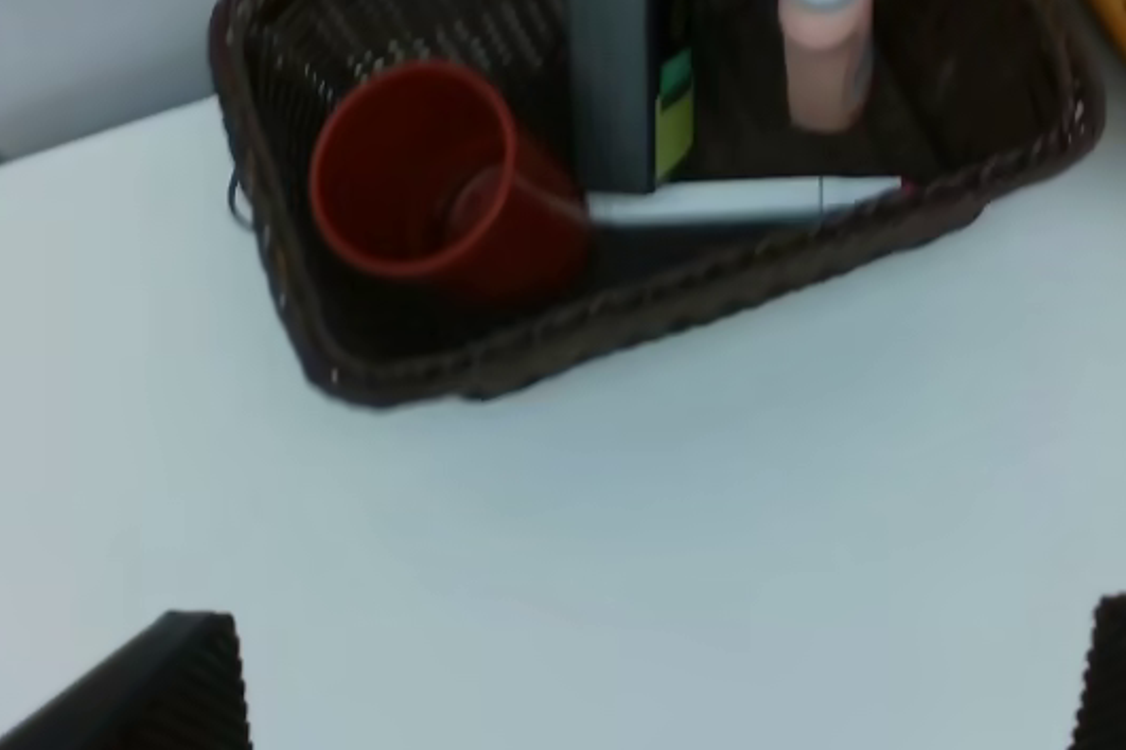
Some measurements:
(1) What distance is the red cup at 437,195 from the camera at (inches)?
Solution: 20.7 in
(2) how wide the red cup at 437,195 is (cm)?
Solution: 7.3 cm
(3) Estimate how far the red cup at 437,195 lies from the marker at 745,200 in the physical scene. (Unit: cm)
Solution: 12.5 cm
